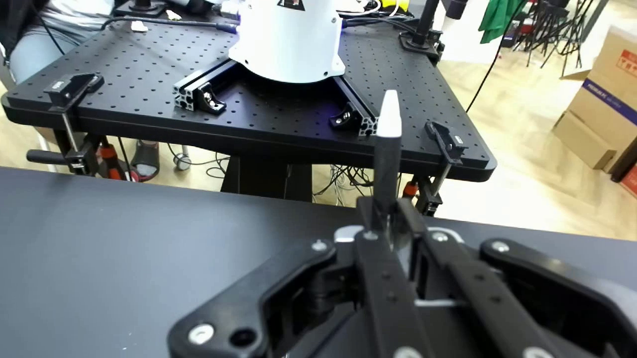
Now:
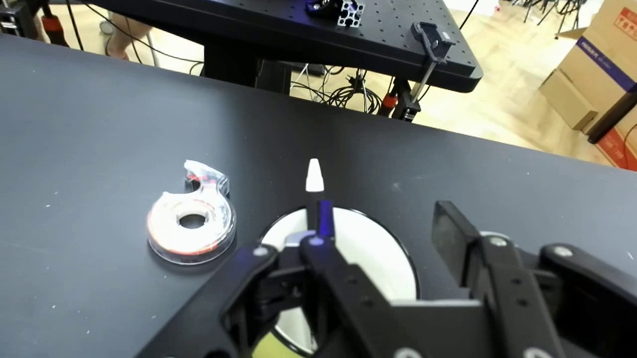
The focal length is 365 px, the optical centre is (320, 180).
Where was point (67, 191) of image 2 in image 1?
[140, 331]
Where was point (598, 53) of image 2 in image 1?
[606, 94]
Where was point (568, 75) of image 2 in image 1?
[579, 116]
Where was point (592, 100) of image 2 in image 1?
[608, 139]
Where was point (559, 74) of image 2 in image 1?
[570, 116]
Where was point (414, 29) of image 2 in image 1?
[427, 129]
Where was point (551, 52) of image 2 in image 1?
[559, 95]
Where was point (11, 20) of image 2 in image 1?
[79, 161]
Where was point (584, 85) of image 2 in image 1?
[598, 125]
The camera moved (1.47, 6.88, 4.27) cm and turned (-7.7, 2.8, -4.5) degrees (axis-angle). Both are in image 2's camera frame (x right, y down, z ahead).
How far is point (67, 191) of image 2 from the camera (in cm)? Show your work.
Same point in image 1: (140, 331)
Lens distortion: small
Corrected for the turn = (140, 331) rotated by (7.7, -2.8, 4.5) degrees = (116, 265)
Disparity in y = 265 - 191 = 74 px
Pixels from centre = 265 - 180 = 85 px
Depth = (focal length × move down - pixels from centre × move ahead) / disparity = (365 × 6.88 - 85 × 4.27) / 74 = (2511.2 - 362.95) / 74 = 2148.25 / 74 = 29.0 cm
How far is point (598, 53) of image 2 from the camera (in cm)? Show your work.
Same point in image 1: (606, 94)
Lens distortion: small
Corrected for the turn = (606, 94) rotated by (7.7, -2.8, 4.5) degrees = (596, 67)
Disparity in y = 67 - 53 = 14 px
Pixels from centre = 67 - 180 = -113 px
Depth = (focal length × move down - pixels from centre × move ahead) / disparity = (365 × 6.88 - (-113) × 4.27) / 14 = (2511.2 - (-482.51)) / 14 = 2993.71 / 14 = 213.8 cm
